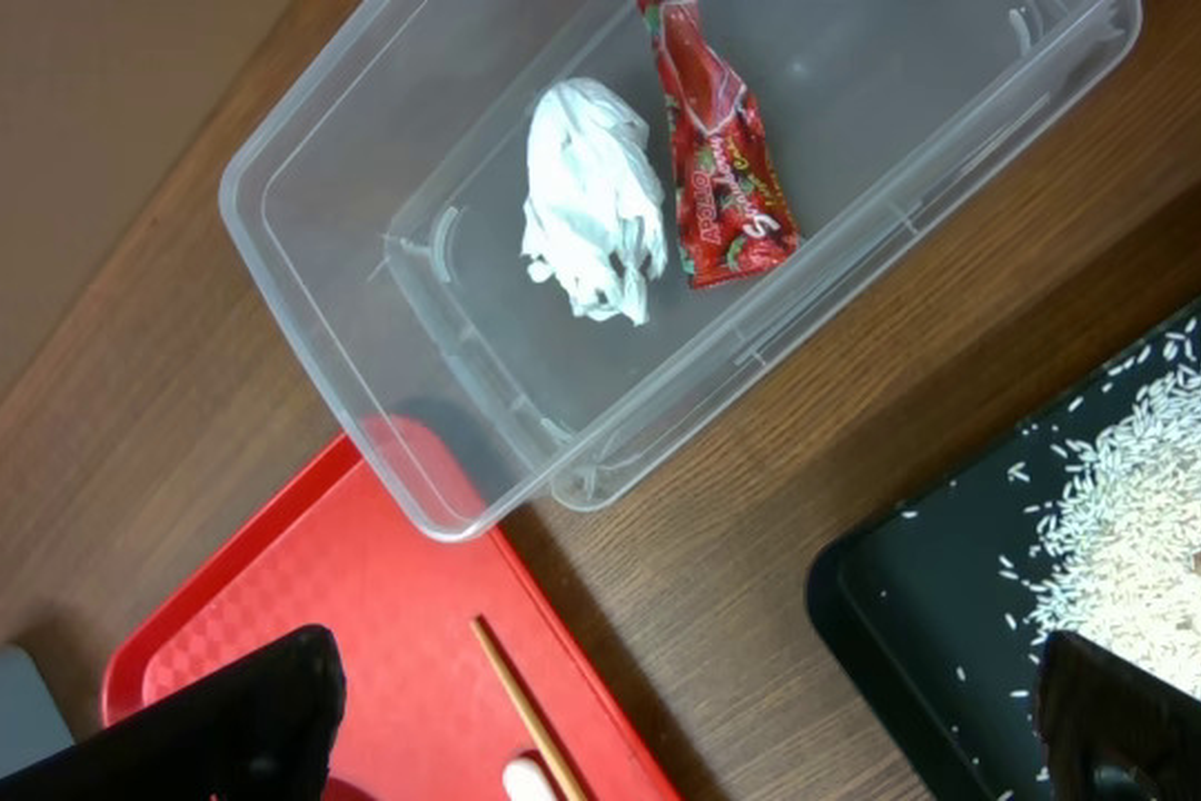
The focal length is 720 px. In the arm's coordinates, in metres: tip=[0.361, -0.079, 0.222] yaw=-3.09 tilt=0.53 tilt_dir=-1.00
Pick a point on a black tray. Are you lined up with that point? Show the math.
Black tray: pixel (908, 592)
Spot straight below the gripper: (835, 492)
Error right in the image ≈ 0.031 m
Error up in the image ≈ -0.042 m
Image right, in the arm's axes = (cos(yaw), sin(yaw)) = (cos(-3.09), sin(-3.09)) = (-0.999, -0.052)
Image up, in the arm's axes = (-sin(yaw), cos(yaw)) = (0.052, -0.999)
Move = error right * image right + error up * image up = 0.031 * (-0.999, -0.052) + (-0.042) * (0.052, -0.999) = (-0.033, 0.040) m
Target = tip + move = (0.361, -0.079) + (-0.033, 0.040) = (0.328, -0.039) m
Length of the move = sqrt((-0.033)^2 + 0.040^2) = 0.052 m
Lined up (within 0.02 m)? 0.052 >= 0.02, so no
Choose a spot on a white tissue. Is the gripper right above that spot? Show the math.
White tissue: pixel (597, 196)
Spot straight below the gripper: (835, 492)
Error right in the image ≈ -0.101 m
Error up in the image ≈ 0.128 m
Image right, in the arm's axes = (cos(yaw), sin(yaw)) = (cos(-3.09), sin(-3.09)) = (-0.999, -0.052)
Image up, in the arm's axes = (-sin(yaw), cos(yaw)) = (0.052, -0.999)
Move = error right * image right + error up * image up = -0.101 * (-0.999, -0.052) + 0.128 * (0.052, -0.999) = (0.108, -0.123) m
Target = tip + move = (0.361, -0.079) + (0.108, -0.123) = (0.469, -0.202) m
Length of the move = sqrt(0.108^2 + (-0.123)^2) = 0.164 m
Lined up (within 0.02 m)? 0.164 >= 0.02, so no
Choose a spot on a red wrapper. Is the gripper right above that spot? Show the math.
Red wrapper: pixel (730, 208)
Spot straight below the gripper: (835, 492)
Error right in the image ≈ -0.042 m
Error up in the image ≈ 0.121 m
Image right, in the arm's axes = (cos(yaw), sin(yaw)) = (cos(-3.09), sin(-3.09)) = (-0.999, -0.052)
Image up, in the arm's axes = (-sin(yaw), cos(yaw)) = (0.052, -0.999)
Move = error right * image right + error up * image up = -0.042 * (-0.999, -0.052) + 0.121 * (0.052, -0.999) = (0.048, -0.119) m
Target = tip + move = (0.361, -0.079) + (0.048, -0.119) = (0.409, -0.198) m
Length of the move = sqrt(0.048^2 + (-0.119)^2) = 0.128 m
Lined up (within 0.02 m)? 0.128 >= 0.02, so no
